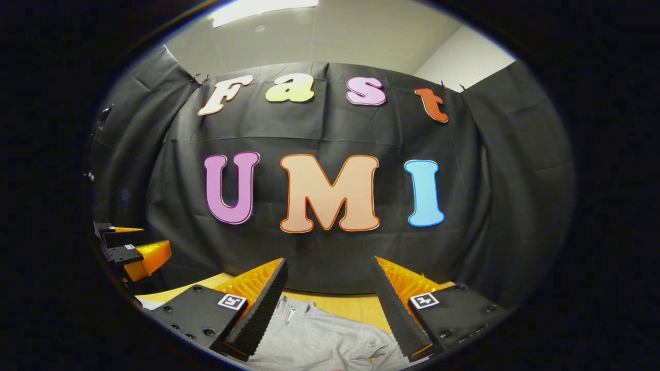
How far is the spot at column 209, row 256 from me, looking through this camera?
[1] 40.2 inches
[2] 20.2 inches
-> [2] 20.2 inches
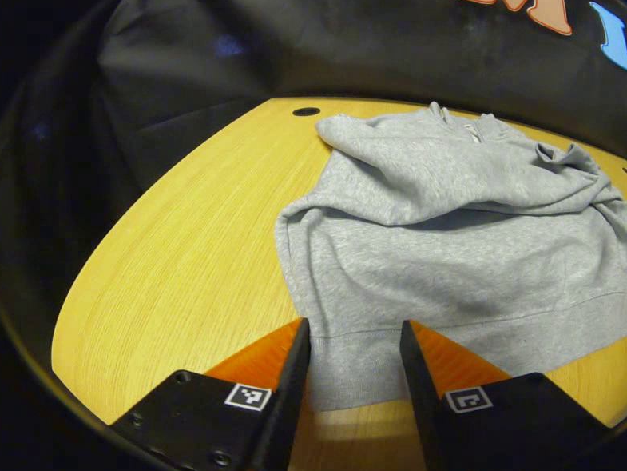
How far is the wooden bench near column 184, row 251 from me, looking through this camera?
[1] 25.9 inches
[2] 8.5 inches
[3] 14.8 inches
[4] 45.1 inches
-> [2] 8.5 inches
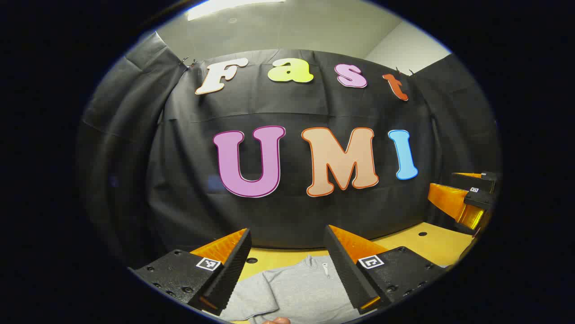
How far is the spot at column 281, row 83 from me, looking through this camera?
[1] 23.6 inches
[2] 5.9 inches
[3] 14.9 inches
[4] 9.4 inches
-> [1] 23.6 inches
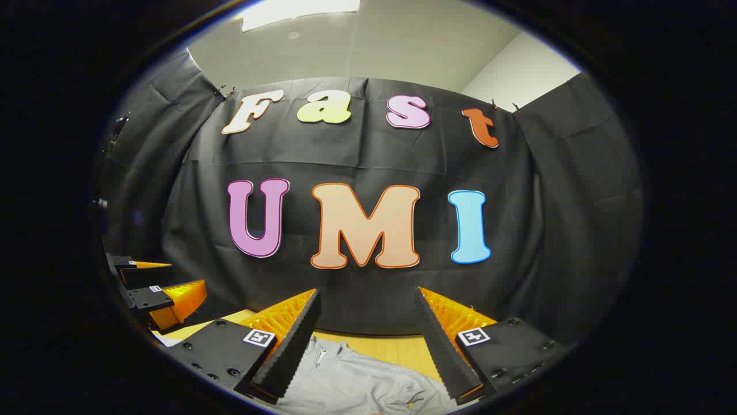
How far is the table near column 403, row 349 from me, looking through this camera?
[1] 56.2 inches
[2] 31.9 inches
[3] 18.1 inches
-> [3] 18.1 inches
